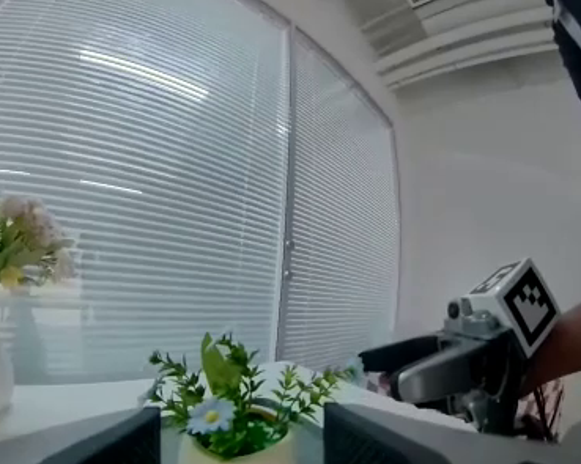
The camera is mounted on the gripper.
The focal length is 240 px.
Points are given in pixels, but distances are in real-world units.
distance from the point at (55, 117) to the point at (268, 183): 24.9 inches
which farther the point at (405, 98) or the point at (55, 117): the point at (405, 98)
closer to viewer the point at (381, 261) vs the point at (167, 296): the point at (167, 296)
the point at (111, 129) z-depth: 18.8 inches
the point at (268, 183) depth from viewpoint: 32.2 inches
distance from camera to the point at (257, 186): 30.7 inches
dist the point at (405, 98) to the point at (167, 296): 93.6 inches
